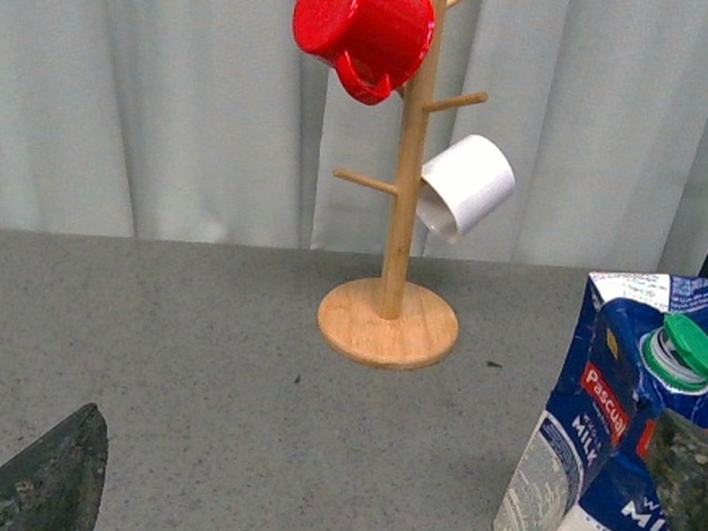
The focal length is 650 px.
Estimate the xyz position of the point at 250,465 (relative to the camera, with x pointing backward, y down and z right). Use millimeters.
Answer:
(-444, 140, -72)

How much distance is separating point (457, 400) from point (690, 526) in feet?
1.459

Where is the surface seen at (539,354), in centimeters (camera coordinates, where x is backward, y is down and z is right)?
(-59.2, 8.1, 16.7)

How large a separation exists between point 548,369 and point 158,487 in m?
0.343

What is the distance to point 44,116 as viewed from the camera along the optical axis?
0.643 meters

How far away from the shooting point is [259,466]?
1.459ft

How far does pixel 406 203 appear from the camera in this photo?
0.534m

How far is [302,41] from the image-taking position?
0.433m

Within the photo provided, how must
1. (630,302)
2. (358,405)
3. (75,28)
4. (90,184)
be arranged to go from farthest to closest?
1. (90,184)
2. (75,28)
3. (358,405)
4. (630,302)

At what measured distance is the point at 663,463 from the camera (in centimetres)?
9.7

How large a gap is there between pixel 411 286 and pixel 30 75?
42.6cm

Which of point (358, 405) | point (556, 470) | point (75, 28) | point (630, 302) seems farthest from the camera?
point (75, 28)

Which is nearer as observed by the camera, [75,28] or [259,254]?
[75,28]

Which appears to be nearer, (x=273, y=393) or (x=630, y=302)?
(x=630, y=302)

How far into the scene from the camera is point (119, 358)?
53.1 centimetres

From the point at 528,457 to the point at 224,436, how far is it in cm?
21.6

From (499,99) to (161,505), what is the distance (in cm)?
47.1

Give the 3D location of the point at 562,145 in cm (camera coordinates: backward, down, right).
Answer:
(-68.0, -12.1, 21.1)

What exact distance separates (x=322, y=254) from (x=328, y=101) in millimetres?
169

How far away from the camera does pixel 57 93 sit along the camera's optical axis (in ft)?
2.075

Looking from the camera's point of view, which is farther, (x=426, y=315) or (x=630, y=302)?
(x=426, y=315)

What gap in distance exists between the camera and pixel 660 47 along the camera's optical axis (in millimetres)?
627

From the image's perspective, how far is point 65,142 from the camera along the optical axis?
2.157ft
